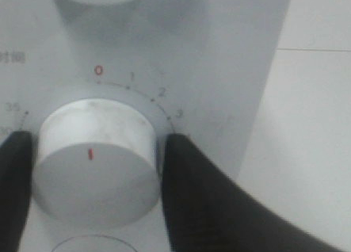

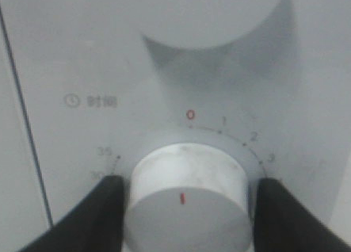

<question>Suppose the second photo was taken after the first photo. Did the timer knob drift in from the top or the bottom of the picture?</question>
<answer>the top</answer>
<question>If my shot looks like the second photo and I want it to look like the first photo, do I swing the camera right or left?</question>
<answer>right</answer>
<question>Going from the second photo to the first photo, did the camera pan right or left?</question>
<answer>right</answer>
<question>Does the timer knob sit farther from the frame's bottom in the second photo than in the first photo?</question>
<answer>no</answer>
